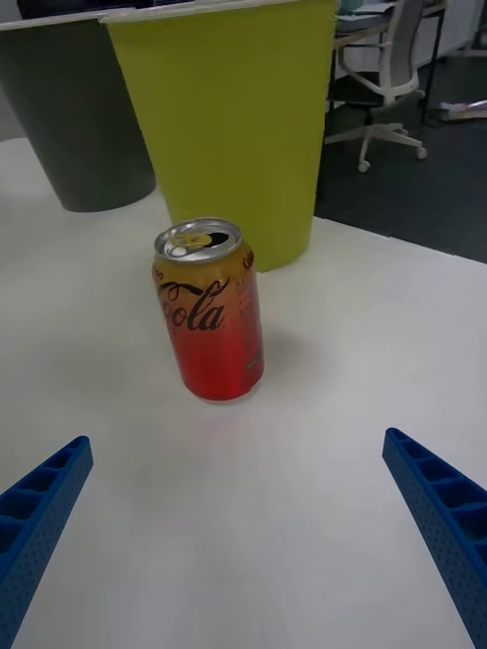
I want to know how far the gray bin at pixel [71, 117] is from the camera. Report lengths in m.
0.520 m.
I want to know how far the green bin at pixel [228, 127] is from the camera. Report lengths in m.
0.329 m.
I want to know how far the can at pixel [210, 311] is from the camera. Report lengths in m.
0.244 m.
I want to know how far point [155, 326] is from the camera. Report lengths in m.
0.389 m.
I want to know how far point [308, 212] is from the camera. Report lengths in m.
0.425 m.
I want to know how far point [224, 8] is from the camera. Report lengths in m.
0.267 m.
